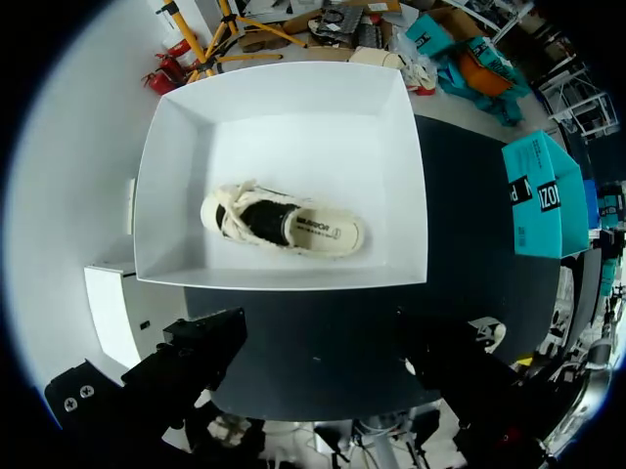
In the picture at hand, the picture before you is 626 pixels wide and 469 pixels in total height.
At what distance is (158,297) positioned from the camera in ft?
2.240

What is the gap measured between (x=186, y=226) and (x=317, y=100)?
0.332 meters

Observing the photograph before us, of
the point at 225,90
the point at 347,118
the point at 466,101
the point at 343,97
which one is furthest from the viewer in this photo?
the point at 466,101

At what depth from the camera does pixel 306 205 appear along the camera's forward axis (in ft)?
0.931

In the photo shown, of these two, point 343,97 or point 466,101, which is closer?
point 343,97

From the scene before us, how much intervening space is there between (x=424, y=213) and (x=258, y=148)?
0.298 m

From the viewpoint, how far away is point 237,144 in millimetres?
339

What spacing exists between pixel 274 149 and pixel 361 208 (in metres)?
0.187

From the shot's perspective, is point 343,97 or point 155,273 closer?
point 155,273

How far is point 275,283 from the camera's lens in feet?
0.751

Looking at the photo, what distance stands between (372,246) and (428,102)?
57.12 inches

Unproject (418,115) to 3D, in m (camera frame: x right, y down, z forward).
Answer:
(0.212, -0.266, 0.346)

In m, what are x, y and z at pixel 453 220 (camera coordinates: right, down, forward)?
(0.267, -0.039, 0.348)

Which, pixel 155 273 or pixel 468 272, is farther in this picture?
pixel 468 272

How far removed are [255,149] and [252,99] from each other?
0.318 feet

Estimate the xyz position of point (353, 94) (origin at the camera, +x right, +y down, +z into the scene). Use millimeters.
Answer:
(57, -241, 276)

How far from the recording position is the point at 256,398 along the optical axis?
34.4cm

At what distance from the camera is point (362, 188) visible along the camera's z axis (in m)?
0.343

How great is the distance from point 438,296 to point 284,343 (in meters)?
0.310

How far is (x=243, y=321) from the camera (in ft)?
0.327

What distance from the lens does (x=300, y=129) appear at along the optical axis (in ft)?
1.116

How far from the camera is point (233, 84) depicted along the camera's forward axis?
230 millimetres

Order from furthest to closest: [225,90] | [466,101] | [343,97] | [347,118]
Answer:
1. [466,101]
2. [347,118]
3. [343,97]
4. [225,90]
